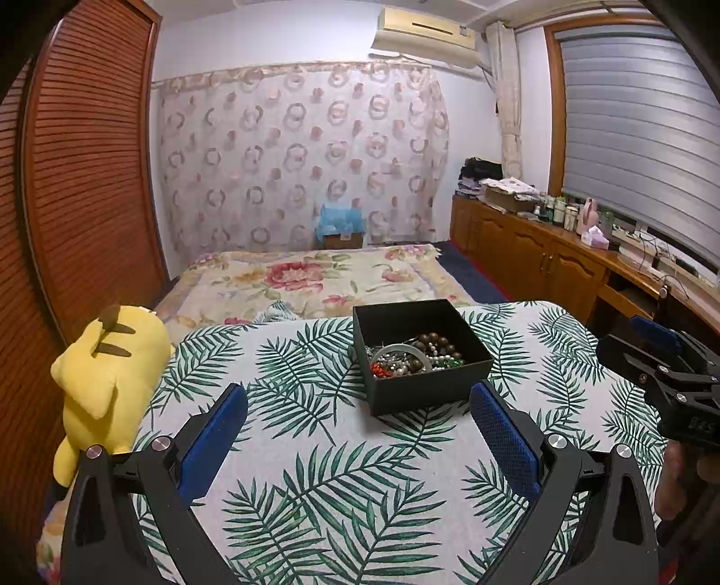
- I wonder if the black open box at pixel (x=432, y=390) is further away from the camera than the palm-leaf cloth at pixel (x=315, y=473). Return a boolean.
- true
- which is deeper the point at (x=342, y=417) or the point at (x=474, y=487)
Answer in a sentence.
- Of the point at (x=342, y=417) and the point at (x=474, y=487), the more remote from the camera is the point at (x=342, y=417).
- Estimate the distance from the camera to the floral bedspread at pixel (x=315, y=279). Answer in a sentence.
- The floral bedspread at pixel (x=315, y=279) has a depth from the camera of 1.179 m.
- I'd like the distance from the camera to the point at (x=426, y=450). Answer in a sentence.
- The point at (x=426, y=450) appears at a camera distance of 0.227 m.
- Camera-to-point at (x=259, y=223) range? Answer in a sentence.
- From where the picture was taken, the point at (x=259, y=223) is about 1.964 m away.
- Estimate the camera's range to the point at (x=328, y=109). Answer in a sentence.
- The camera is separated from the point at (x=328, y=109) by 1.655 m.
